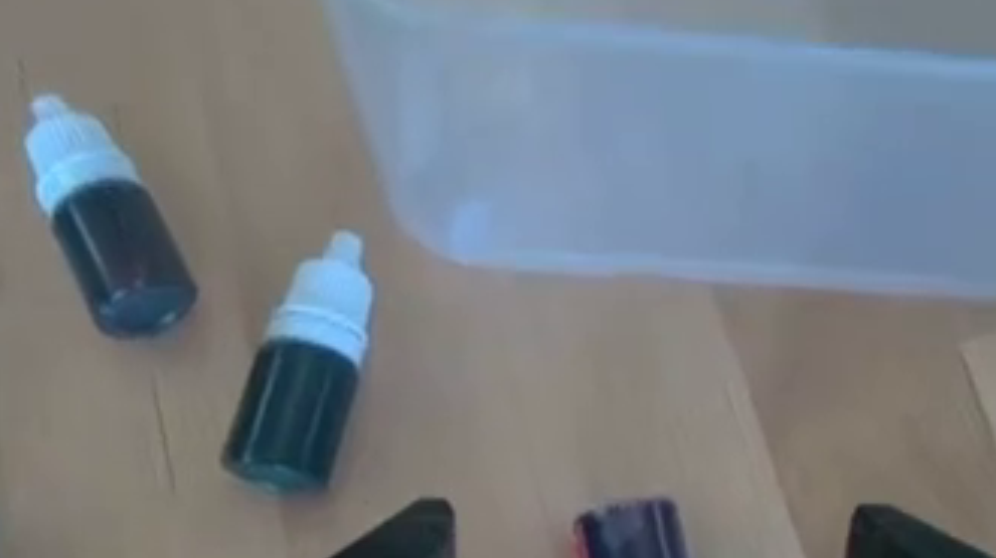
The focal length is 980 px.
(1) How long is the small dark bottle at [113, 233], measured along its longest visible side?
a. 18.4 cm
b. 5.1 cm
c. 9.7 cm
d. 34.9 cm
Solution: b
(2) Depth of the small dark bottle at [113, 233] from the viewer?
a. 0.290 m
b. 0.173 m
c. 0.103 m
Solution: b
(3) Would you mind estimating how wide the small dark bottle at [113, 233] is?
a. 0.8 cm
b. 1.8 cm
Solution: b
